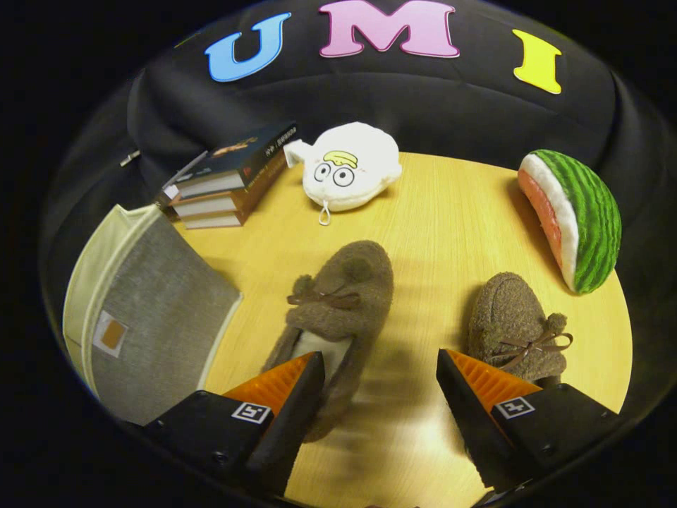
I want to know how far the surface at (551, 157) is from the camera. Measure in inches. 8.2
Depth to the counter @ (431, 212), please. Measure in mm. 339
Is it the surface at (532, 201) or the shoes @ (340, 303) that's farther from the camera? surface at (532, 201)
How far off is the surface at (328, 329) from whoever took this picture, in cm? 14.8
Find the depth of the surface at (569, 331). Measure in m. 0.159
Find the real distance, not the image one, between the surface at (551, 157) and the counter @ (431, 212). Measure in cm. 23.6
